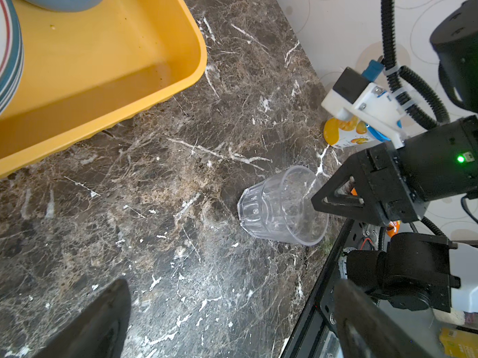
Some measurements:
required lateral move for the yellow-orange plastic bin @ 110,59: Left.
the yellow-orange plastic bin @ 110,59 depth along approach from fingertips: 22.3 centimeters.
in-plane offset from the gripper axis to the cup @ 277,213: Right 5.1 centimeters and down 7.0 centimeters.
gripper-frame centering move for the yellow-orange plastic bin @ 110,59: Left 13.5 centimeters and up 6.7 centimeters.
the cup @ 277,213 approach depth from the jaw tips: 13.6 centimeters.
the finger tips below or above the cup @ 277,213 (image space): Below.
